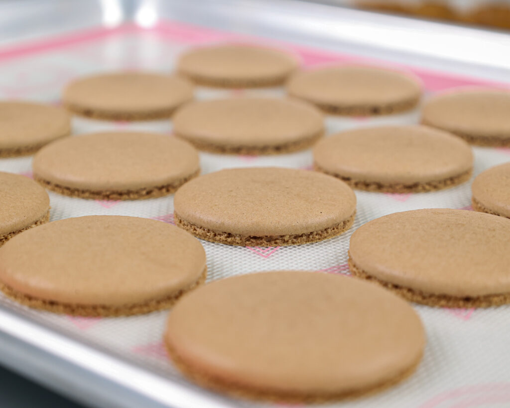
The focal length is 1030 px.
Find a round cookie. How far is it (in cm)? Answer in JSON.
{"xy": [295, 337], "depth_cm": 17.8}
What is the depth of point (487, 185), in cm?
24.1
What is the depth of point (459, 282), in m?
0.199
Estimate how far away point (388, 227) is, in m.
0.218
